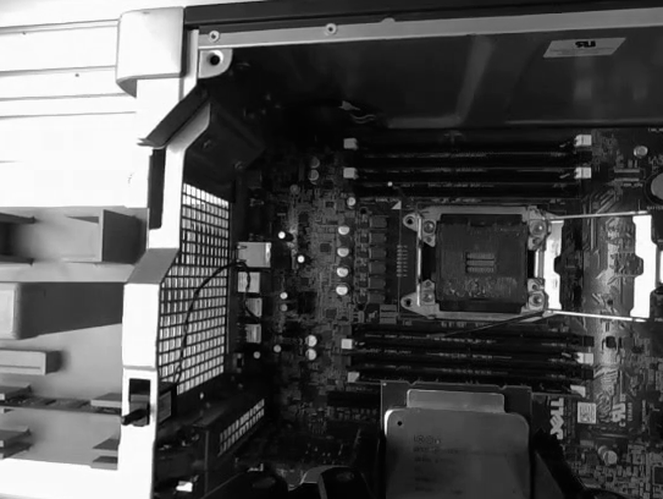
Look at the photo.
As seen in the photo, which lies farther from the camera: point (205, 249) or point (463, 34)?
point (205, 249)
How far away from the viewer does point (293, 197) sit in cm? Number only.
29.0
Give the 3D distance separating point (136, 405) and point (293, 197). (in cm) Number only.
15.4
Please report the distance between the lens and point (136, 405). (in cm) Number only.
17.2
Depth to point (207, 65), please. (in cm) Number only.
18.0
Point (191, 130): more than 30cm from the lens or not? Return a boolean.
False
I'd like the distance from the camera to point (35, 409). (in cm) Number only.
30.2
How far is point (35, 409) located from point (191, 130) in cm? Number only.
22.8
